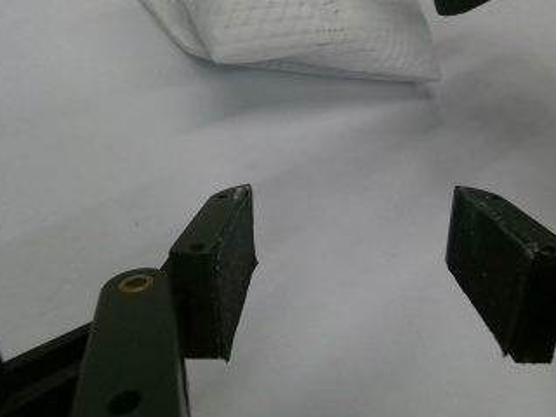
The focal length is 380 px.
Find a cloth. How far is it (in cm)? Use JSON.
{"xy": [311, 33], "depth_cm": 17.5}
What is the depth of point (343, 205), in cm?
18.7
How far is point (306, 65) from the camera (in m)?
0.201
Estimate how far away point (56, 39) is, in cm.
17.7
